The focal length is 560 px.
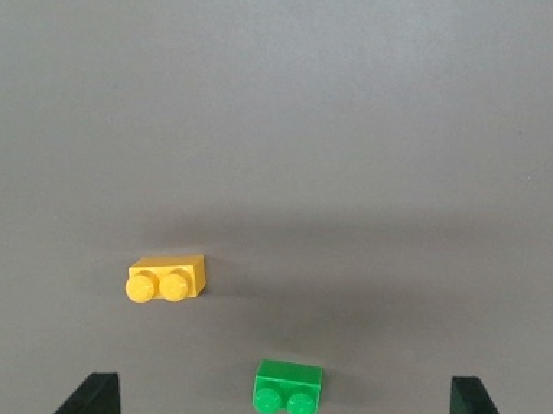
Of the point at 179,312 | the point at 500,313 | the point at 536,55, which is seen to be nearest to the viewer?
the point at 536,55

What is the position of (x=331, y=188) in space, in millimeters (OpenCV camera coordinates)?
(54, -18, 539)

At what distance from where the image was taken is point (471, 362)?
55.5 cm

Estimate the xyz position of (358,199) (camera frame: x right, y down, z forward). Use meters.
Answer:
(0.080, -0.007, 0.538)

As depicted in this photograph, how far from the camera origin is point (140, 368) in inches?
23.52

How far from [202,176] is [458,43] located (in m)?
0.27

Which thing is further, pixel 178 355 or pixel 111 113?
pixel 178 355

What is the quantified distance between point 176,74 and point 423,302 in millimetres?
326

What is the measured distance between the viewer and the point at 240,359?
583 millimetres

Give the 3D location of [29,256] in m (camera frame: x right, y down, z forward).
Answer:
(-0.247, 0.049, 0.588)

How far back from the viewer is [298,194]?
0.54 metres

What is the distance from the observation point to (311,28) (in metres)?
0.51

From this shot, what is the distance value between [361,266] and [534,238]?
0.17 m

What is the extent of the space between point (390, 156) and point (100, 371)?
370 mm

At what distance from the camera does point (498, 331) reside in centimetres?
54.6

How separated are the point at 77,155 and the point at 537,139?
0.44m

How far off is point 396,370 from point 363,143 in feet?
0.76

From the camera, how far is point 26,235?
0.58m

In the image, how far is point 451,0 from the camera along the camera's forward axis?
49.3 cm

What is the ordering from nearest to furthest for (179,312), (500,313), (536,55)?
(536,55), (500,313), (179,312)

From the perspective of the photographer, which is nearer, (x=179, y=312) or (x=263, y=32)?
(x=263, y=32)

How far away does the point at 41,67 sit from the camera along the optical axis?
550 millimetres

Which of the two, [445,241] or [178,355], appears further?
[178,355]
